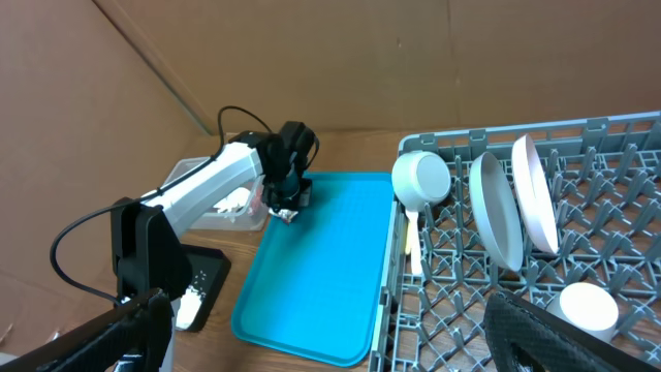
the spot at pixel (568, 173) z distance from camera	618 mm.
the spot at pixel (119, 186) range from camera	992 mm.
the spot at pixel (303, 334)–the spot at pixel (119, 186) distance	734 mm.
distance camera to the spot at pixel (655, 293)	464 mm.
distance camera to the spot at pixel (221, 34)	815 mm.
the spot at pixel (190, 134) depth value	1215 mm.
